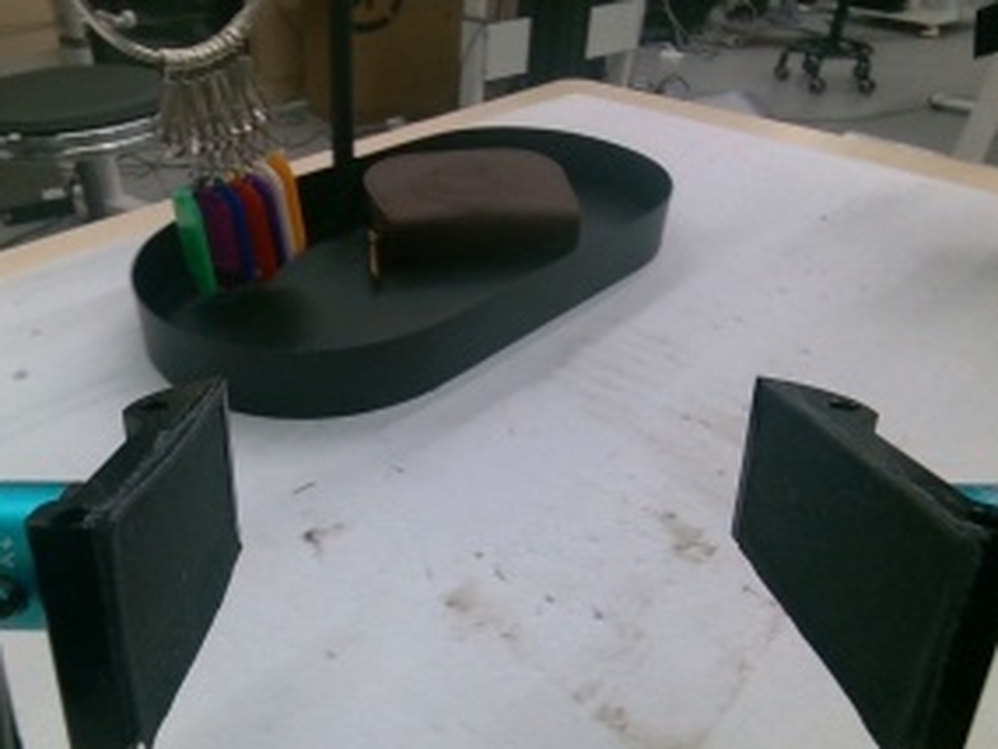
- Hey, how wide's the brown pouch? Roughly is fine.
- Something like 103 millimetres.
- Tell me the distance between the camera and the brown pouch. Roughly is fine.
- Looks like 377 millimetres.
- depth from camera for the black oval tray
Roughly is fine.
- The camera is 339 millimetres from the black oval tray.
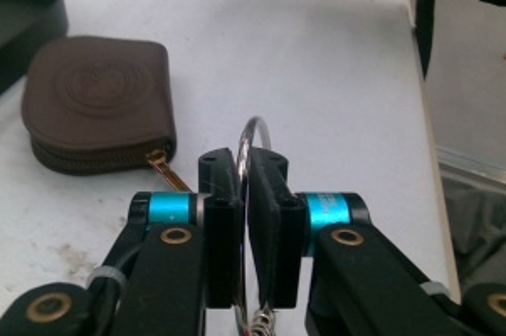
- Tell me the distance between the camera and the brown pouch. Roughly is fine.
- Looks like 204 millimetres.
